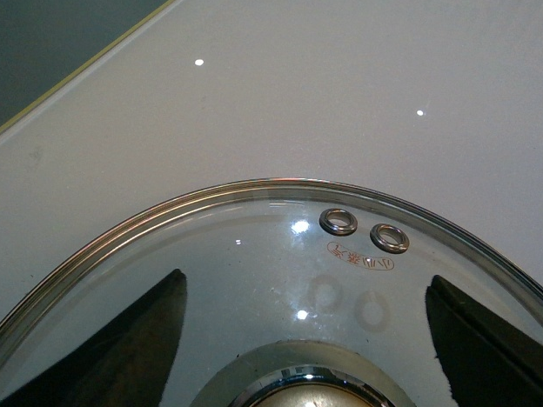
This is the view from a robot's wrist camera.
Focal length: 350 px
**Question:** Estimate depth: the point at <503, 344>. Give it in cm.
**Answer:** 7.1

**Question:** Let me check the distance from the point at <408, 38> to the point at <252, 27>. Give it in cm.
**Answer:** 12.7

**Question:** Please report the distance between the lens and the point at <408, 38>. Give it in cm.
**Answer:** 28.1

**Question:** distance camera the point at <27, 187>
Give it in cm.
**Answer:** 18.3

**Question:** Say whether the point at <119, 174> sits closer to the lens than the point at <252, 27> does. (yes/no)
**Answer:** yes

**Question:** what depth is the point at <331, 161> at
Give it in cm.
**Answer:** 19.5

